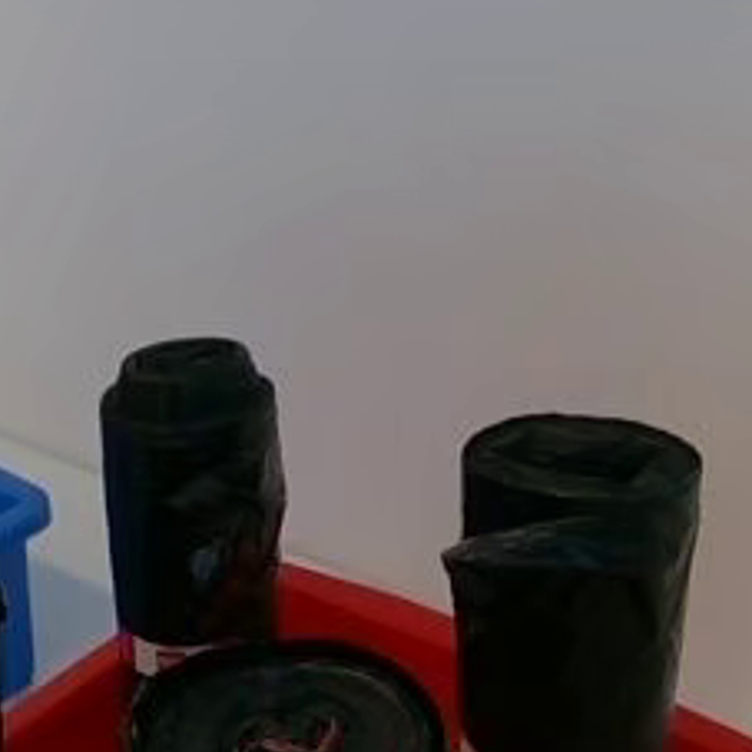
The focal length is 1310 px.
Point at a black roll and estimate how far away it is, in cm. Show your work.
Location: (193, 472)
Edges: (107, 510), (282, 495)
Apparent span = sqrt((282 - 107)^2 + (510 - 495)^2) = 176 px
True span ≈ 4.1 cm
Distance from the camera = focal length * true span / apparent span = 1310 * 4.1 / 176 = 30.5 cm
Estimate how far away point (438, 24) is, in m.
0.41
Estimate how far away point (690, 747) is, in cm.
33.3
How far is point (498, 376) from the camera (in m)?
0.44
